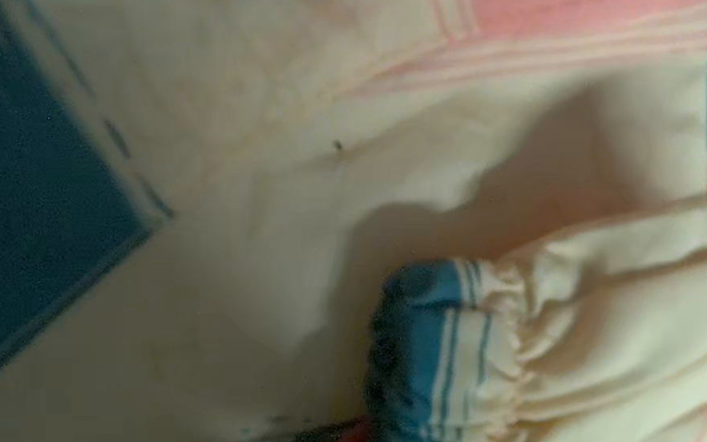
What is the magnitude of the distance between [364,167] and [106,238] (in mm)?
37

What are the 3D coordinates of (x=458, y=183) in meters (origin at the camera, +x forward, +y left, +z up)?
(0.088, -0.018, 0.006)

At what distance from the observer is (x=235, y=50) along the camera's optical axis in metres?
0.07

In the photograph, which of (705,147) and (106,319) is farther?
(705,147)

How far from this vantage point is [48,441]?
0.07 m

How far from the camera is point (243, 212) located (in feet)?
0.26

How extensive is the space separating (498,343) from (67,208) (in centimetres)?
6.3

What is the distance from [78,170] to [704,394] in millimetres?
109

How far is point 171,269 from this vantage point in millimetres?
77

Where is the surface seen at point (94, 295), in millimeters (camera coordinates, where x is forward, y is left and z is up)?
(75, 35, -10)

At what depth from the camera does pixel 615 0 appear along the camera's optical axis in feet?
0.28

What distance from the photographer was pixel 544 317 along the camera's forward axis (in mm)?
88

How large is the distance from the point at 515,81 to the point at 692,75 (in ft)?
0.12

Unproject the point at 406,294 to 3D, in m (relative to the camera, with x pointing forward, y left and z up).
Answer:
(0.081, -0.008, -0.011)

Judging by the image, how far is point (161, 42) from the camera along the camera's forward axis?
73mm

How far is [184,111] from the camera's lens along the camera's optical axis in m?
0.07

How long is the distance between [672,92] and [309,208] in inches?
2.63

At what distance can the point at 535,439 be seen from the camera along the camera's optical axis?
86mm

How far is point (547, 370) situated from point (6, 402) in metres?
0.08

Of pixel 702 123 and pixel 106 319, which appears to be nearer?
pixel 106 319
